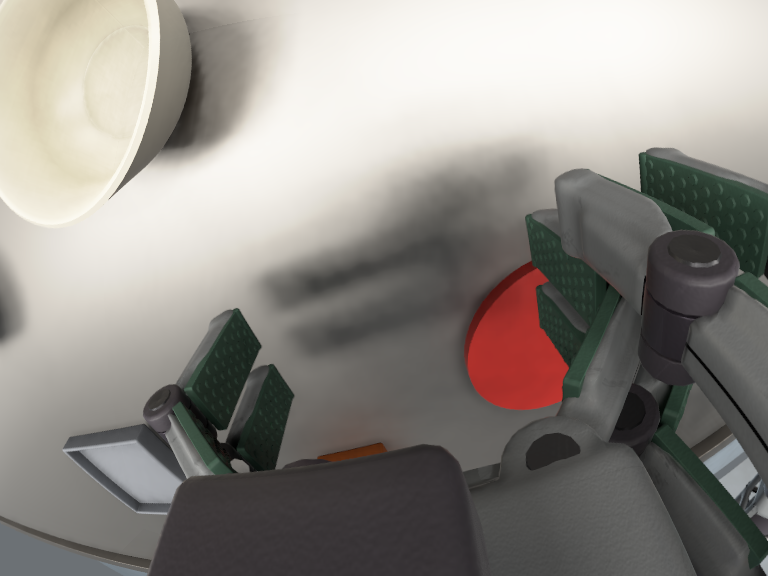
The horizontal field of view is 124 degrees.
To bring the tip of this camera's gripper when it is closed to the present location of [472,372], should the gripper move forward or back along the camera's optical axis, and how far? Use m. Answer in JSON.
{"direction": "forward", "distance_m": 0.046}

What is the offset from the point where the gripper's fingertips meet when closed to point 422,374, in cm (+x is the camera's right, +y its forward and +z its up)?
(1.7, 5.5, -3.6)

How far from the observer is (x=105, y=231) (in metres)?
0.138

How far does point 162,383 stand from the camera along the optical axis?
0.187 m

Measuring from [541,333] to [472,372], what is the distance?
42mm

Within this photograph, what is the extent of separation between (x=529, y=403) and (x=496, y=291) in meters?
0.085

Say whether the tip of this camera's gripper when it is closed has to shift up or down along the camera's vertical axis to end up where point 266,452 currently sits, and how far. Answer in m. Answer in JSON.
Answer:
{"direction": "down", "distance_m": 0.049}

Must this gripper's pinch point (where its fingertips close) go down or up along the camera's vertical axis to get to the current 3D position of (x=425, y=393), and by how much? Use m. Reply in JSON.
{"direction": "down", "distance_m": 0.049}

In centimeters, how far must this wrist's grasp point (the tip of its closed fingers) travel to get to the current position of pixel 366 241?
3.7

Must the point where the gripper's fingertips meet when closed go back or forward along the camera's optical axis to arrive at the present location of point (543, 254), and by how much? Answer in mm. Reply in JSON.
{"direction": "back", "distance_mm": 26}

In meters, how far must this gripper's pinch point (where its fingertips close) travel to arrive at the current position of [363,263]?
0.034

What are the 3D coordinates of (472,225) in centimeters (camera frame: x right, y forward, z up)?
(3.9, 15.1, 2.7)

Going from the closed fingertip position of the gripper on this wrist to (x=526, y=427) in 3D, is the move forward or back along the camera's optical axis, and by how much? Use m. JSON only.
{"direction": "back", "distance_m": 0.086}

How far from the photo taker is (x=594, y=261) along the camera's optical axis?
68 mm

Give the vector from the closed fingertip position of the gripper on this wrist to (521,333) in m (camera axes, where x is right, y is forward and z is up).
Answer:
(0.066, 0.035, -0.011)

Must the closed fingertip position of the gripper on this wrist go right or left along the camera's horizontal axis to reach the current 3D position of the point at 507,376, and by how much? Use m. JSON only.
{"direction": "right", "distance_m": 0.064}

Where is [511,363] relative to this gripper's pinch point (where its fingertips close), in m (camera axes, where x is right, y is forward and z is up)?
(0.064, 0.045, -0.029)

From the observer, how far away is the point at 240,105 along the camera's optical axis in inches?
4.72

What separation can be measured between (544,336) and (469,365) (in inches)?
1.69

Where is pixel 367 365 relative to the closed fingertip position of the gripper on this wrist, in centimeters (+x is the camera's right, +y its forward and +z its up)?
(-1.3, 5.0, -2.9)
